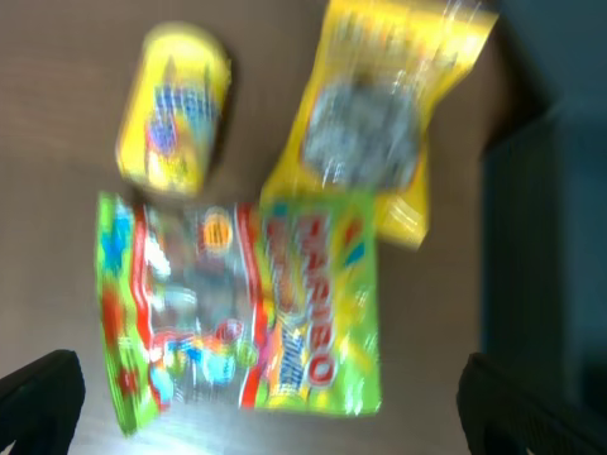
Is this statement false or true: the yellow snack packet @ (400, 46) is not to the left of the green packet @ (237, 285)?
true

Which vertical edge of the picture, right or left, is furthest from the yellow snack packet @ (400, 46)?
left

Moving the small yellow can @ (165, 147) which way, right or left, would make it less off-centre in the picture?
right

If this image were projected onto a see-through screen, is the small yellow can @ (165, 147) on the left or right for viewers behind the screen?
right

